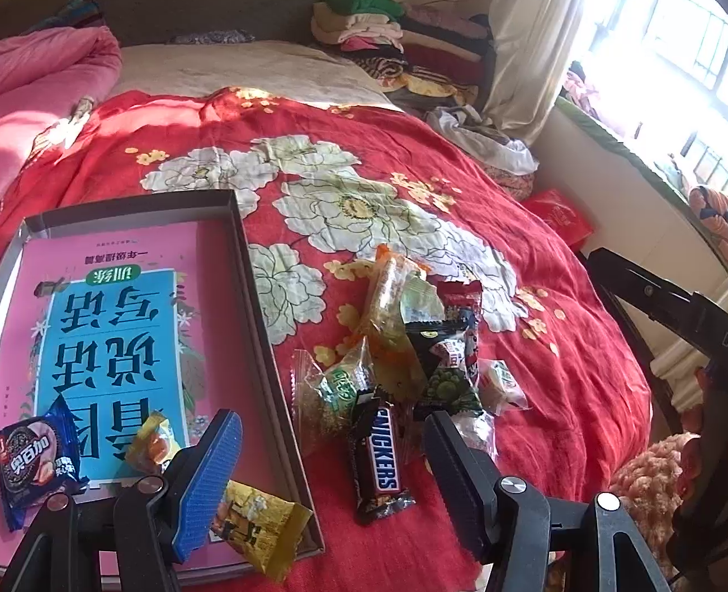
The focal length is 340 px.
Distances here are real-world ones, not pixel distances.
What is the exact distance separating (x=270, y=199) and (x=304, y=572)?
0.341 m

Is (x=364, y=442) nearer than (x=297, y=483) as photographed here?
No

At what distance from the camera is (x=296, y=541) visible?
0.121m

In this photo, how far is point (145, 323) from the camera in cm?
21.5

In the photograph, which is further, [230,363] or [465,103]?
[465,103]

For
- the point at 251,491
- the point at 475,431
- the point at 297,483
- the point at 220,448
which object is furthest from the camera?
the point at 475,431

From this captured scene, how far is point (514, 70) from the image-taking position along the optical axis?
141.2 centimetres

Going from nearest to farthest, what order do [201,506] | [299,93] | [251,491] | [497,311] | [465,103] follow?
[201,506], [251,491], [497,311], [299,93], [465,103]

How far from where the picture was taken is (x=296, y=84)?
0.771 m

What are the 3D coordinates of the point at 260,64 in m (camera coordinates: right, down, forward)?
(-0.309, -0.757, 0.895)

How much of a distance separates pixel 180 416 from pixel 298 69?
3.584ft

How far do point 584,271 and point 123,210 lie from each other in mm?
592

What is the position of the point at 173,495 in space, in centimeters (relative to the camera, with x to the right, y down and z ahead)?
(-4.5, 4.7, 6.3)

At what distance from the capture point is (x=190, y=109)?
502mm

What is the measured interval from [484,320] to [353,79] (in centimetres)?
93.7

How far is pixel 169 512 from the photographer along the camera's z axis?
59 millimetres

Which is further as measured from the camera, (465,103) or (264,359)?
(465,103)

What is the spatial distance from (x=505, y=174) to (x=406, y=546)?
1.449 meters

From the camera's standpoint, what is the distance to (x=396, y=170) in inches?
19.61

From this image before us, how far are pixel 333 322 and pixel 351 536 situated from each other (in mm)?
155

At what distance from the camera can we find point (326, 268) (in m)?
0.302

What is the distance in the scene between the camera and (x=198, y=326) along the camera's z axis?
229 mm

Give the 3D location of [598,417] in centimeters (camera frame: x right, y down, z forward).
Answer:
(24.1, 11.5, 27.5)
